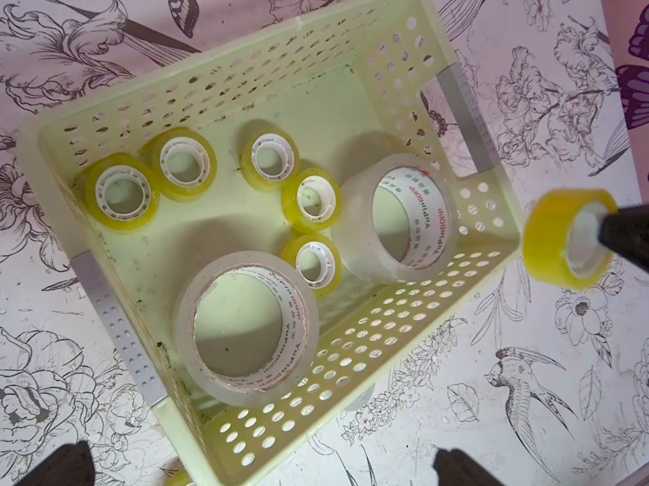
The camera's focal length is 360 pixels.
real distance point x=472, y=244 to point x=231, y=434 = 245 mm.
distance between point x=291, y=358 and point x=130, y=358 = 114 mm.
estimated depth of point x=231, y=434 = 226 mm.
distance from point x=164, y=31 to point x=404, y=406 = 359 mm.
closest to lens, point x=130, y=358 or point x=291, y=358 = Point x=130, y=358.
